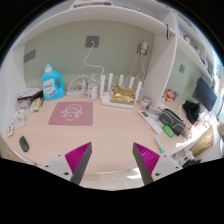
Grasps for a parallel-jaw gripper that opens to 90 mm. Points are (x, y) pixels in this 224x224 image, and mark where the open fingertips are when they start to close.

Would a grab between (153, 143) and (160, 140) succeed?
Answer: Yes

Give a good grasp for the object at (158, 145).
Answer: [[154, 146], [161, 143]]

